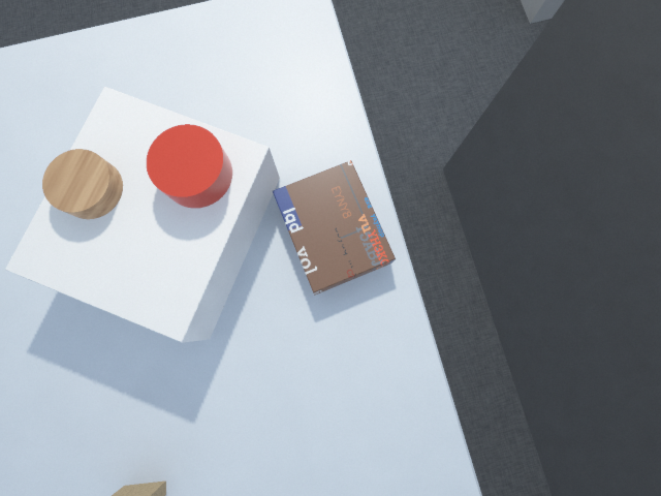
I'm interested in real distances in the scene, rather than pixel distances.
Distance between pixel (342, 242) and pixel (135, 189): 15 centimetres
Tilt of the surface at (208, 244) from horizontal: 0 degrees
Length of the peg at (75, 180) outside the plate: 2 centimetres
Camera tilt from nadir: 11 degrees
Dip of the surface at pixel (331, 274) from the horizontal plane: 0 degrees
